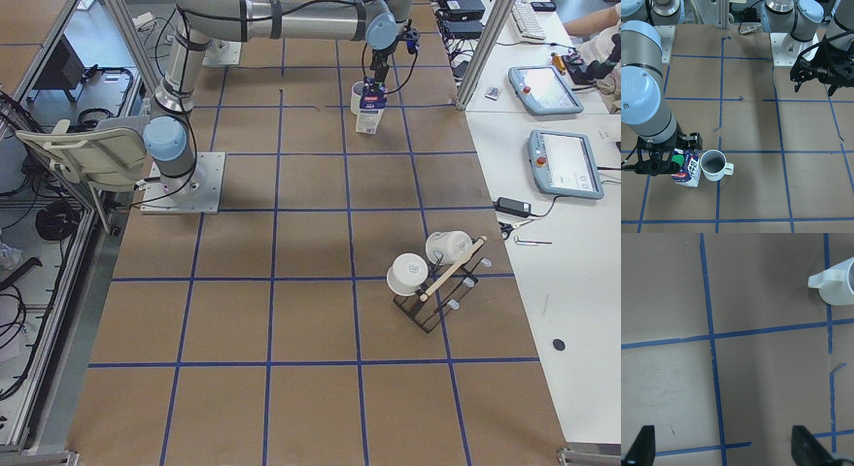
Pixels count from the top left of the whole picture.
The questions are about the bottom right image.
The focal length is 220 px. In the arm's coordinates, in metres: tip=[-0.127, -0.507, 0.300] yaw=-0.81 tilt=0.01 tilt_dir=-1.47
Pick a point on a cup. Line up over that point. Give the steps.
Cup: at (839, 281)
Going straight down, the gripper lands at: (709, 361)
Error right in the picture ≈ 0.208 m
Error up in the picture ≈ 0.143 m
Picture right, in the arm's axes = (cos(yaw), sin(yaw)) = (cos(-0.81), sin(-0.81)) = (0.689, -0.724)
Picture up, in the arm's axes = (-sin(yaw), cos(yaw)) = (0.724, 0.689)
Move = error right * picture right + error up * picture up = 0.208 * (0.689, -0.724) + 0.143 * (0.724, 0.689) = (0.247, -0.052) m
New position = tip + move = (-0.127, -0.507) + (0.247, -0.052) = (0.120, -0.559) m
Length of the move = sqrt(0.247^2 + (-0.052)^2) = 0.252 m
Lined up to begin with (within 0.02 m)? 0.252 >= 0.02, so no
